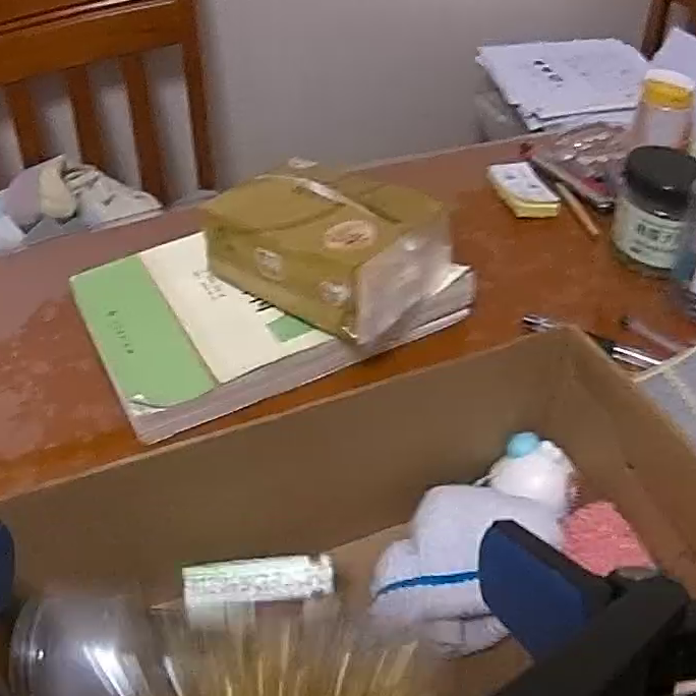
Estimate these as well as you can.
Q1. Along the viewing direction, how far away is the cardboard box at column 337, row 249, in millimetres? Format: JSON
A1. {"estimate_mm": 422}

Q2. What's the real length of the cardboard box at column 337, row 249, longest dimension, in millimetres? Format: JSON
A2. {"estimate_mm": 152}

